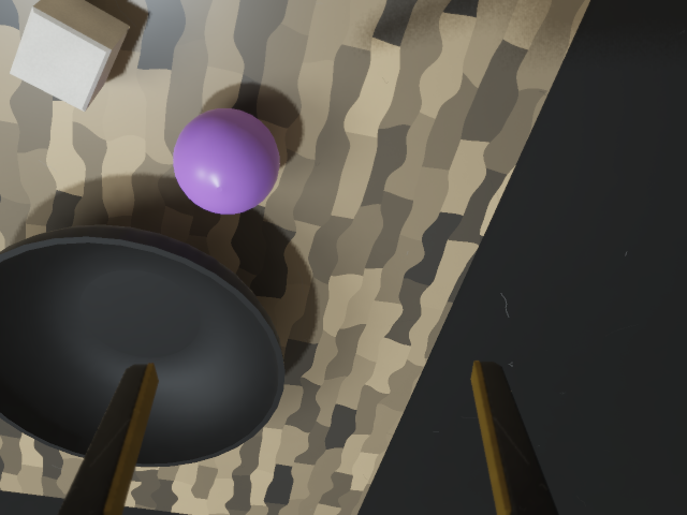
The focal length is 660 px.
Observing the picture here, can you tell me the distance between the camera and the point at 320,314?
0.350 meters

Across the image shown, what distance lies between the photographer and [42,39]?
232 millimetres

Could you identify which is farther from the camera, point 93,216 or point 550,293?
point 550,293

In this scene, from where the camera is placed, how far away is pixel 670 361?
37.4 cm

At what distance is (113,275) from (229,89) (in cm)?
11.7

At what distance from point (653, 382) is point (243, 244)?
0.822 ft

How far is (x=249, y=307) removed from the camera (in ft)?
0.957

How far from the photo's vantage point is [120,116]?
0.281 meters

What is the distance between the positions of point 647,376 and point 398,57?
24.3 cm

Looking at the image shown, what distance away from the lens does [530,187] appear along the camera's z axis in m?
0.304

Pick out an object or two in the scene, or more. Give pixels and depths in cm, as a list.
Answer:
- cube (69, 49): 23.5 cm
- bowl (126, 322): 34.8 cm
- ball (225, 161): 24.9 cm

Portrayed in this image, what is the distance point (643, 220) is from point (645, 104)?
0.061 m

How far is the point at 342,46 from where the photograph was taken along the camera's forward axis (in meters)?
0.263

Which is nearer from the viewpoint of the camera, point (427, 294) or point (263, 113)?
point (263, 113)

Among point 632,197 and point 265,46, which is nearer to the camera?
point 265,46

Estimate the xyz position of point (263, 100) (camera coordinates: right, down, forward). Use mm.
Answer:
(-33, -66, 277)

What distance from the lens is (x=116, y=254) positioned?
12.61 inches

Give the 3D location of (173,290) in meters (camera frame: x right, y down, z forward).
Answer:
(-0.086, 0.017, 0.335)
